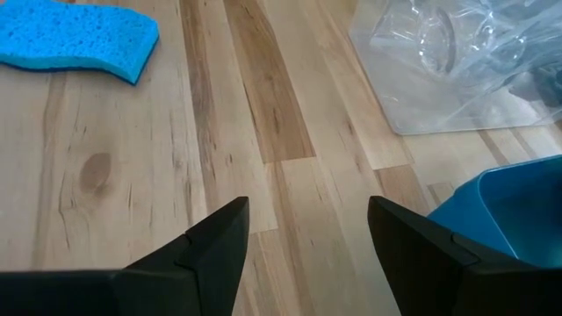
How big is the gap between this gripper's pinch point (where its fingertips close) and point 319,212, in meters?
0.10

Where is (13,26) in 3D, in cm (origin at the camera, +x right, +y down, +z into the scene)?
(-19.6, -9.4, 20.4)

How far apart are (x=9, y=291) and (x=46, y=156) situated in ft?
0.62

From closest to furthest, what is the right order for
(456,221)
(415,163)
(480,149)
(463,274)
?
1. (463,274)
2. (456,221)
3. (415,163)
4. (480,149)

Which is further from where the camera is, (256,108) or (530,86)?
(530,86)

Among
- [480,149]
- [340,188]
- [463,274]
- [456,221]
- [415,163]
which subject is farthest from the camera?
[480,149]

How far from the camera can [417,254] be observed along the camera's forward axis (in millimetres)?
74

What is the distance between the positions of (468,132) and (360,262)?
18.4cm

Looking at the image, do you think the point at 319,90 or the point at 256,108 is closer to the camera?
the point at 256,108

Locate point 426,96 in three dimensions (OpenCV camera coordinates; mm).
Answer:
(142, -63, 288)

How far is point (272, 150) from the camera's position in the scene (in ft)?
0.72

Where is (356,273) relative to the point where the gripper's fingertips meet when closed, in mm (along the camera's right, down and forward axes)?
(35, 57, 78)

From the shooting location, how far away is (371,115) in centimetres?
26.3

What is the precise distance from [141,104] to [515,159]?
1.122ft

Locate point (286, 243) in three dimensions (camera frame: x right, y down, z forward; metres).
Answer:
(0.000, 0.056, 0.187)

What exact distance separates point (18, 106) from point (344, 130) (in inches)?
9.46

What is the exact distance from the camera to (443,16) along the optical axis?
0.640 ft

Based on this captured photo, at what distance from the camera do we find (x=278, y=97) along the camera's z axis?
249 mm

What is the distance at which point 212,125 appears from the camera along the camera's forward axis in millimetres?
220

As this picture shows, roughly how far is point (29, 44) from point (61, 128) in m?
0.07

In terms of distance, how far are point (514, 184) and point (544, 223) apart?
0.193 feet

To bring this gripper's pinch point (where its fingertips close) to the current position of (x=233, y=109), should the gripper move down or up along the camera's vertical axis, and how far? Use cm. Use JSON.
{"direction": "up", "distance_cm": 5.8}

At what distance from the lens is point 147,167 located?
19.2 centimetres

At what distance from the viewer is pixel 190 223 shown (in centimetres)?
18.0

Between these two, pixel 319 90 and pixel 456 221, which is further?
pixel 319 90

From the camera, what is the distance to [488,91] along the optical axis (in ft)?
0.89

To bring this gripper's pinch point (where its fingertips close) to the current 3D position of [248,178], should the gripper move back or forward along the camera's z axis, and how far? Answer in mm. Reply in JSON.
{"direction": "forward", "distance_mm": 95}
